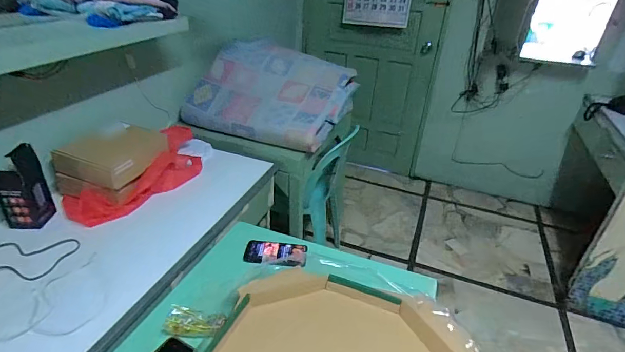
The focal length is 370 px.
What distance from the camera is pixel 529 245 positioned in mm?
2140

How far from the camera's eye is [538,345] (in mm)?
1581

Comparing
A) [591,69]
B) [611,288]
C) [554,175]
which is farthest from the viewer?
[554,175]

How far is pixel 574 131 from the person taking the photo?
2.256 metres

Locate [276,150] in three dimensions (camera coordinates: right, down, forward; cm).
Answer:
(-14.1, -10.1, 143.8)

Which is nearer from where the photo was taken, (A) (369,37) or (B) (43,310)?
(B) (43,310)

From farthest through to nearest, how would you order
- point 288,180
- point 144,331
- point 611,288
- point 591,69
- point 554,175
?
point 554,175
point 591,69
point 611,288
point 288,180
point 144,331

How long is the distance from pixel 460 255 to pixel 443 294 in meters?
0.310

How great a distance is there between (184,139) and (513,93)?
2018mm

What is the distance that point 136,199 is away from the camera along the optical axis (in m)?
1.177

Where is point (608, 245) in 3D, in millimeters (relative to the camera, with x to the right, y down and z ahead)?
(1300, 305, 1619)

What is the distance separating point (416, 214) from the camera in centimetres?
239.2

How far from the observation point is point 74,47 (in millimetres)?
1146

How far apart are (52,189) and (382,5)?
202.3 centimetres

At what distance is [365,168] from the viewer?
2823 mm

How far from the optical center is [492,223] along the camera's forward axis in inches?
92.70

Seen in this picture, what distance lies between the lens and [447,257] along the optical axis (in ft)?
6.690

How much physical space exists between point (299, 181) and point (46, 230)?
81.7cm

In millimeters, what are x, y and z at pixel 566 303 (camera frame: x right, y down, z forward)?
(1212, 609, 1763)

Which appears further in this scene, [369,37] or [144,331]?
[369,37]

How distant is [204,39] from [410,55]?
142.3 centimetres

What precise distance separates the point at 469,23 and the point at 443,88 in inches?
16.34

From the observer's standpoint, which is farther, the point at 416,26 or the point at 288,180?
the point at 416,26
